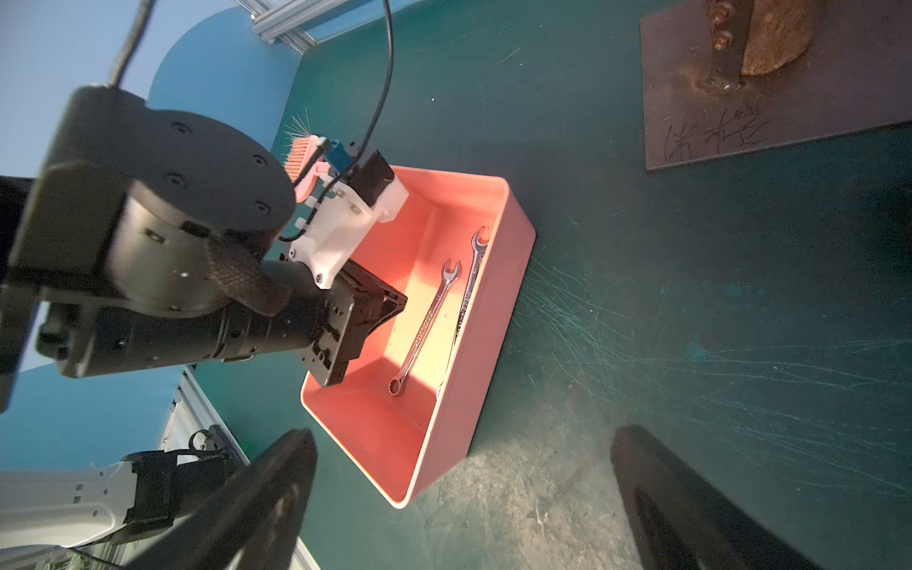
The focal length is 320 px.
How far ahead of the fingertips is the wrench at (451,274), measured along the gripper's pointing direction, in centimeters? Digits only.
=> 24.8
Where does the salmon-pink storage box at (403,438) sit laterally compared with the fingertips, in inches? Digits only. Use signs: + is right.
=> -1.9
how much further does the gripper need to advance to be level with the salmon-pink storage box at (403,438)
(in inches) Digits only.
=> 5.6
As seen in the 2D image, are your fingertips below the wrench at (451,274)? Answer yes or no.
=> yes
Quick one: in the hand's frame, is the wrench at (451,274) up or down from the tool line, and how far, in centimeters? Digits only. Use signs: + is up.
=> -6.5
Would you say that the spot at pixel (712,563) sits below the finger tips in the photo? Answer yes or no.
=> yes
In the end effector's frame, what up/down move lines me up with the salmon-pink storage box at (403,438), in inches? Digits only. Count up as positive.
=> -6.9
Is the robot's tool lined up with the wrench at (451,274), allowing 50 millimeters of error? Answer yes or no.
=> no
